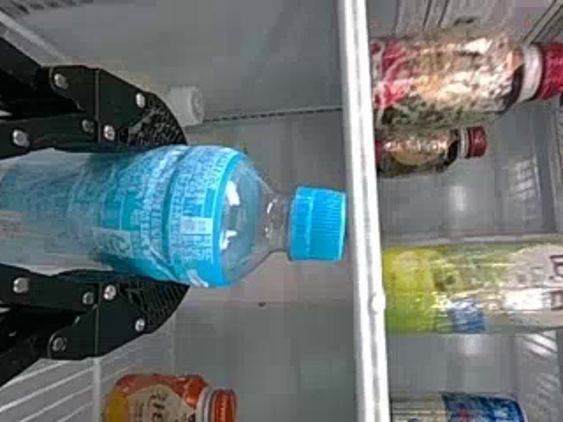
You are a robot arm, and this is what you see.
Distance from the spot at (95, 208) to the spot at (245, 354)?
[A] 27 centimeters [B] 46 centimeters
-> B
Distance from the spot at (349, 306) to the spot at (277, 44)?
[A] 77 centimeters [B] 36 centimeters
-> B
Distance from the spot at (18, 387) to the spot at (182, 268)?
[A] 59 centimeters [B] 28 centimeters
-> B
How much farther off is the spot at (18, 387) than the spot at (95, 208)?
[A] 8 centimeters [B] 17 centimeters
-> B
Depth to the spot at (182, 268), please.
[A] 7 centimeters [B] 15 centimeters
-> B
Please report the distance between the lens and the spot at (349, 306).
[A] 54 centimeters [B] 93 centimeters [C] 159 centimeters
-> A
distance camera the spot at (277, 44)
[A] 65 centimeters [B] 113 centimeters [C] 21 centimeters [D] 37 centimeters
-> D
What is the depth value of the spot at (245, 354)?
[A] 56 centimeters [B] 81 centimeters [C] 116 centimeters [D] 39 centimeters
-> A
